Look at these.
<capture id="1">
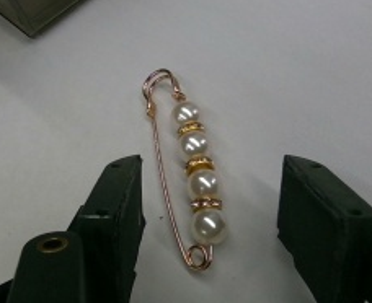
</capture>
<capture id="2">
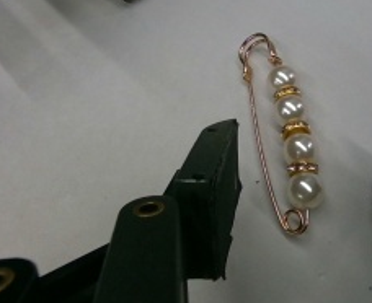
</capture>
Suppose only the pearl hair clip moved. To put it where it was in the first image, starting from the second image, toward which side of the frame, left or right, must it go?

left

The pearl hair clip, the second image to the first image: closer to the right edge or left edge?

left edge

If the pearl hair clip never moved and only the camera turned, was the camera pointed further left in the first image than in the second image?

no

